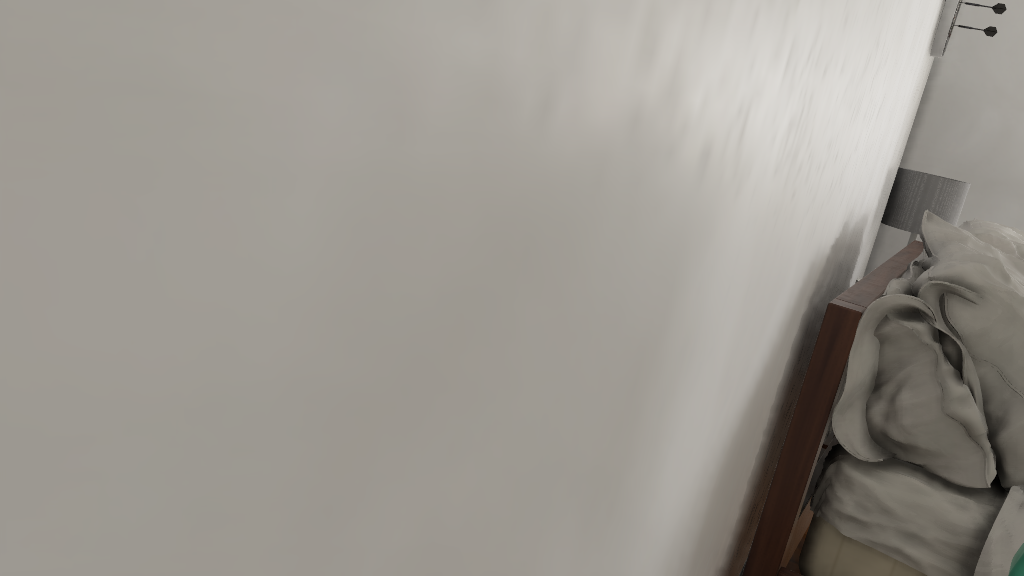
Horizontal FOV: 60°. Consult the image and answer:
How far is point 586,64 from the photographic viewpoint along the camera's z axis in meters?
0.280

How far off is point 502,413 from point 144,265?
0.182m

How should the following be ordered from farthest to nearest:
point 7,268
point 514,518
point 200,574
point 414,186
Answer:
1. point 514,518
2. point 414,186
3. point 200,574
4. point 7,268

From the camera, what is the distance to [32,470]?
0.132m

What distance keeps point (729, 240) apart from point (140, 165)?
52.0cm

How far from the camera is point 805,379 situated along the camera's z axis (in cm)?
145.5

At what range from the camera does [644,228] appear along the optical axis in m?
0.402

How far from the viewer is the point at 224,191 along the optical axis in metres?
0.151

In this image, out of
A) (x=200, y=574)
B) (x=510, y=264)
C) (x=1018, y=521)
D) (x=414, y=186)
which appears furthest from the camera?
(x=1018, y=521)

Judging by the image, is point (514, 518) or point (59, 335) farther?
point (514, 518)

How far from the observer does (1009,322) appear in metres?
1.401

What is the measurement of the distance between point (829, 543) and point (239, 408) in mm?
1512

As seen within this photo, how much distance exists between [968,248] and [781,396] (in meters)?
0.516

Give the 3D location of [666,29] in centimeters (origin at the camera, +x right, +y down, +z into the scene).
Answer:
(6.0, -10.1, 34.3)

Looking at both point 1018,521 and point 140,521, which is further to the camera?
point 1018,521

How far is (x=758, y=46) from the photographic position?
0.505 meters

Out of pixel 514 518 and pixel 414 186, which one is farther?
pixel 514 518

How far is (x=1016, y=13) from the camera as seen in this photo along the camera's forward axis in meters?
3.668

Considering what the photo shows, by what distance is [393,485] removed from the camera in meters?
0.245

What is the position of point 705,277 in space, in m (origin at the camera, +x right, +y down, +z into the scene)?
(0.126, -0.007, 0.571)

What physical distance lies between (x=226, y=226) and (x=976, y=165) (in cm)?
422.3

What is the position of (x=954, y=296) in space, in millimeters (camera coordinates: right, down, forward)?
(716, 14, 1423)

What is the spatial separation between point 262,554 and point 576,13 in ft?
0.566
